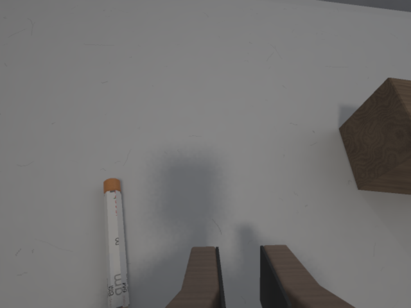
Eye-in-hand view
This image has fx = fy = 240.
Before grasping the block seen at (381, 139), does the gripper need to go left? no
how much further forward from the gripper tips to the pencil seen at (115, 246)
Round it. Around 3 cm to go.
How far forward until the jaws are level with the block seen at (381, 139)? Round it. 7 cm ahead.
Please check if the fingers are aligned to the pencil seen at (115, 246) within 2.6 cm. no
